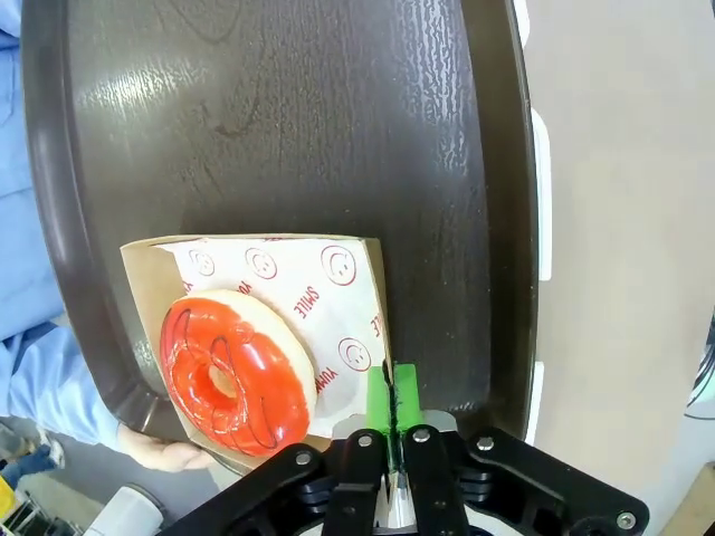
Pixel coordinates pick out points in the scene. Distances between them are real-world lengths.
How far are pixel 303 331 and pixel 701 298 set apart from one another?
1.579ft

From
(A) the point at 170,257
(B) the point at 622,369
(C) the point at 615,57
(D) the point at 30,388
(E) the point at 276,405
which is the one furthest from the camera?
(B) the point at 622,369

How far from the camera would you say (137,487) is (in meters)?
2.381

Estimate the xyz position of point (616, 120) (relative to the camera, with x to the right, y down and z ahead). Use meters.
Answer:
(0.261, -0.154, 0.328)

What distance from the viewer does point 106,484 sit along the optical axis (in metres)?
2.527

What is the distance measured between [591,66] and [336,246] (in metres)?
0.347

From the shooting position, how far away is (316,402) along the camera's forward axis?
181 millimetres

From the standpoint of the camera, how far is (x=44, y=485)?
10.262 feet

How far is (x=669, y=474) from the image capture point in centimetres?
45.7

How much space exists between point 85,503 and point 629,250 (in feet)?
14.670

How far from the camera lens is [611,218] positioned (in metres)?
0.362

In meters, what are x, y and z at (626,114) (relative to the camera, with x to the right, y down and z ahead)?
(0.273, -0.161, 0.323)

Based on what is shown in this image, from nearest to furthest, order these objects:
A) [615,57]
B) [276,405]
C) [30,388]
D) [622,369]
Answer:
1. [276,405]
2. [615,57]
3. [30,388]
4. [622,369]

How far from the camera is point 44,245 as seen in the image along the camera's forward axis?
39.1 centimetres

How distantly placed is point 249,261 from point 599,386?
456mm

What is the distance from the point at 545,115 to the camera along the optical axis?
13.55 inches

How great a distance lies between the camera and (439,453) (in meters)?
0.093

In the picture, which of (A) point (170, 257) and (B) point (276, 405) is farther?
(A) point (170, 257)

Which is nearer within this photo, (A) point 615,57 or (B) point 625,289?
(A) point 615,57

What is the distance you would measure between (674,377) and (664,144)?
300mm

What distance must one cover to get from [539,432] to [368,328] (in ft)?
1.411

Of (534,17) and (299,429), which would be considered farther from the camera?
(534,17)

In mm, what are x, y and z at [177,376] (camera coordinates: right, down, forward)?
(-92, 53, 189)
